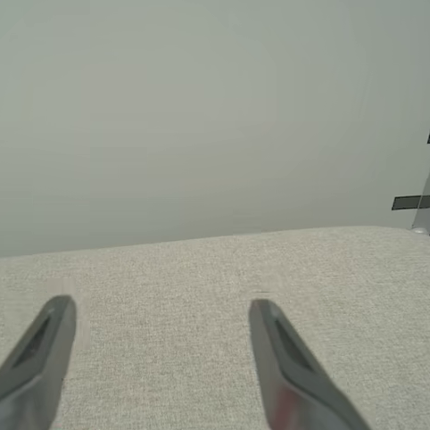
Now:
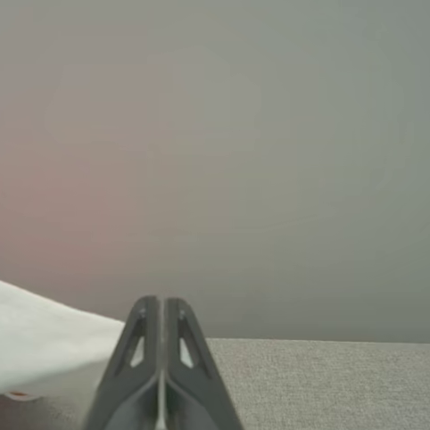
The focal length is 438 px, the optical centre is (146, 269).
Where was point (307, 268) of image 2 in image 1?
[230, 201]
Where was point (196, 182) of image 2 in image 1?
[142, 139]
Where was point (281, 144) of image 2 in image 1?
[199, 105]
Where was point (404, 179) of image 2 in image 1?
[286, 124]
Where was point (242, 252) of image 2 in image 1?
[181, 193]
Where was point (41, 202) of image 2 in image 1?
[24, 167]
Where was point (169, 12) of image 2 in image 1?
[113, 15]
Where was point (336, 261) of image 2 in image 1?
[250, 193]
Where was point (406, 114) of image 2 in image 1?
[279, 77]
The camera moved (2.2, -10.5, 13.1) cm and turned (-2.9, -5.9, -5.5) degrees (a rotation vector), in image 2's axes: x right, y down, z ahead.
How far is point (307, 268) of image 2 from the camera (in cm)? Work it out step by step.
In image 1: (230, 201)
Lens distortion: small
Without the rotation = (230, 201) rotated by (2.9, 5.9, 5.5) degrees = (286, 187)
Parallax in y = 187 - 268 = -81 px
Pixels from centre = 187 - 269 = -82 px
Depth = (focal length × move down - pixels from centre × move ahead) / parallax = (438 × (-10.5) - (-82) × 13.1) / (-81) = (-4599 - (-1074.2)) / (-81) = -3524.8 / (-81) = 43.5 cm
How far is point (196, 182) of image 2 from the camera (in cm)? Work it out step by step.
In image 1: (142, 139)
Lens distortion: small
Without the rotation = (142, 139) rotated by (2.9, 5.9, 5.5) degrees = (201, 116)
Parallax in y = 116 - 182 = -66 px
Pixels from centre = 116 - 269 = -153 px
Depth = (focal length × move down - pixels from centre × move ahead) / parallax = (438 × (-10.5) - (-153) × 13.1) / (-66) = (-4599 - (-2004.3)) / (-66) = -2594.7 / (-66) = 39.3 cm
